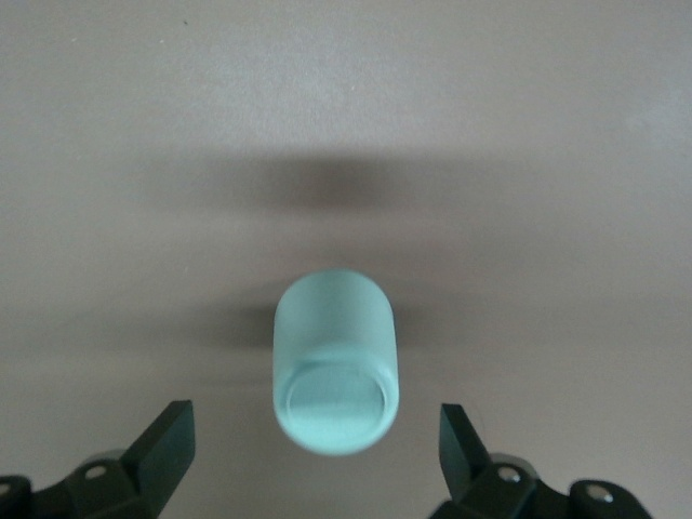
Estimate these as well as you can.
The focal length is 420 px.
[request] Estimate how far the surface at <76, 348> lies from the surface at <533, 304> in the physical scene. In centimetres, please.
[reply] 28.9 centimetres
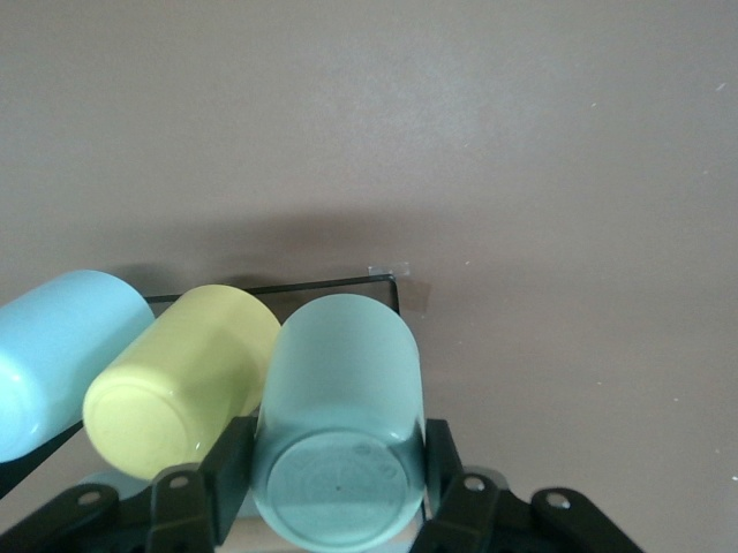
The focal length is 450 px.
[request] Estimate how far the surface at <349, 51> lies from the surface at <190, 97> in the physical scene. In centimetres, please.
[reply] 11.1 centimetres
